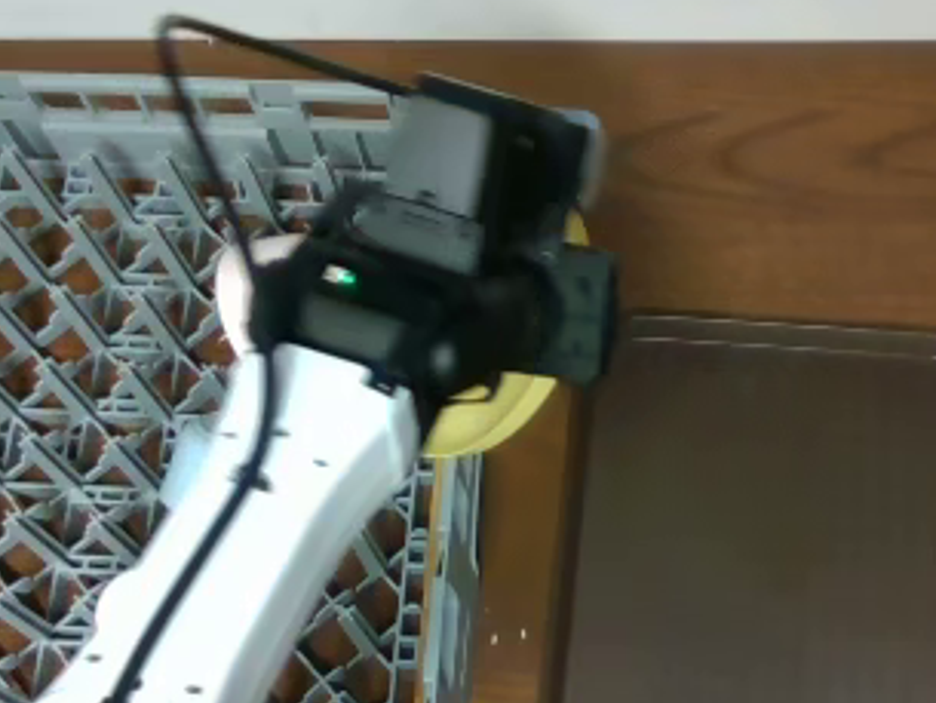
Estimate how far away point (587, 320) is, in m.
0.683
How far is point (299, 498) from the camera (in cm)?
48.0
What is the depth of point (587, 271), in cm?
67.7
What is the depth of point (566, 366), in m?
0.691
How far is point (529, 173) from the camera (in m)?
0.595
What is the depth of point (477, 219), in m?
0.579
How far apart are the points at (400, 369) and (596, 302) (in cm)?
19.2
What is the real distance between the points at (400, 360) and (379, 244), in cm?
8.8
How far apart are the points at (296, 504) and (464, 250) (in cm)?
14.5
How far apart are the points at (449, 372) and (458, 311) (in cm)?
2.8
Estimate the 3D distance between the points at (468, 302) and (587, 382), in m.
0.145
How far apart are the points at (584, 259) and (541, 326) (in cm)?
4.3
